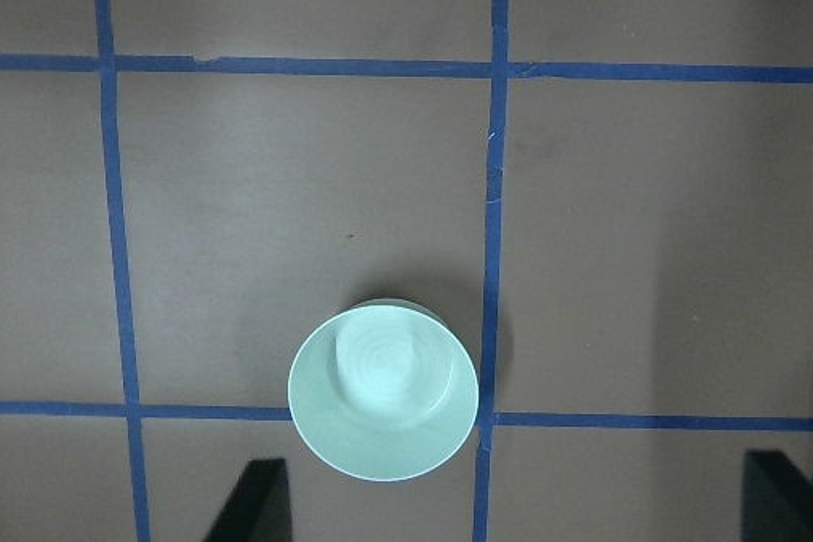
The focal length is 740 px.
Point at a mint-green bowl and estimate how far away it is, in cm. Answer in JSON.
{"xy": [383, 379], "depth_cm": 51.0}
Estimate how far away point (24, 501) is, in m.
0.534
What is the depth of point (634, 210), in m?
0.481
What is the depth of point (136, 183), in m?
0.481
